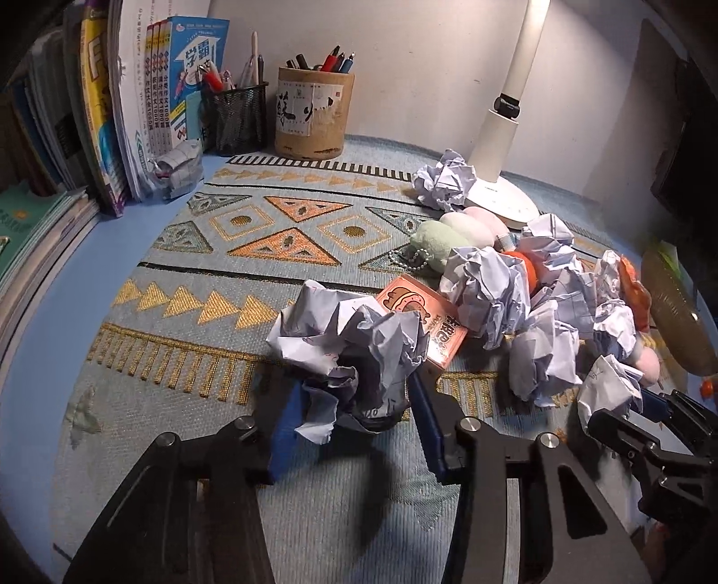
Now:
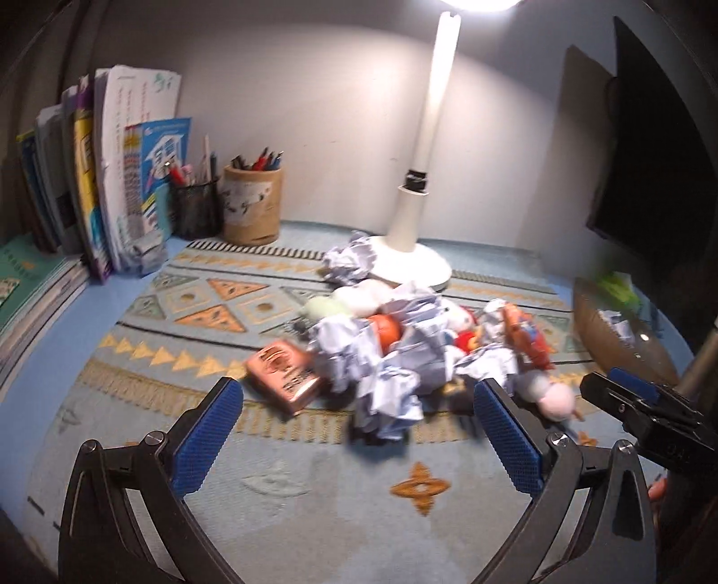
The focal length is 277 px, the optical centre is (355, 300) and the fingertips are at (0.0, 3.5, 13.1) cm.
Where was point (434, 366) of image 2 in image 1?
[584, 320]
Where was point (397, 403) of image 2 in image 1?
[573, 366]
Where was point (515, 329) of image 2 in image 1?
[635, 288]
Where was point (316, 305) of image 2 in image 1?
[438, 232]
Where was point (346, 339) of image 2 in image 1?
[504, 281]
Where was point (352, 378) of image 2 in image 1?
[510, 333]
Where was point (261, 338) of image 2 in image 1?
[362, 273]
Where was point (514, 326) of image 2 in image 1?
[633, 284]
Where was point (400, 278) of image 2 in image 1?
[498, 210]
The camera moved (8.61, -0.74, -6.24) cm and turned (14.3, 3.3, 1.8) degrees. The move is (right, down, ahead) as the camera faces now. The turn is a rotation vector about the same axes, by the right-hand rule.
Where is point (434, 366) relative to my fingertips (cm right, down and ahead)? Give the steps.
In image 1: (584, 320)
Lens distortion: too large to triangulate
Estimated depth ≈ 20.1 cm
Right of the camera ≈ 6.0 cm
Down from the camera ≈ 5.1 cm
From the fingertips = (right, down, depth) - fingertips = (6.0, 5.1, 20.1) - (0.0, 3.5, 13.1) = (6.0, 1.6, 7.0) cm
Between the fingers? no
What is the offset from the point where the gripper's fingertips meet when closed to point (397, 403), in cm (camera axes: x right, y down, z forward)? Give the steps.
In image 1: (573, 366)
Lens distortion: too large to triangulate
Estimated depth ≈ 16.9 cm
Right of the camera ≈ 2.7 cm
Down from the camera ≈ 6.7 cm
From the fingertips = (right, down, depth) - fingertips = (2.7, 6.7, 16.9) - (0.0, 3.5, 13.1) = (2.7, 3.2, 3.8) cm
Between the fingers? no
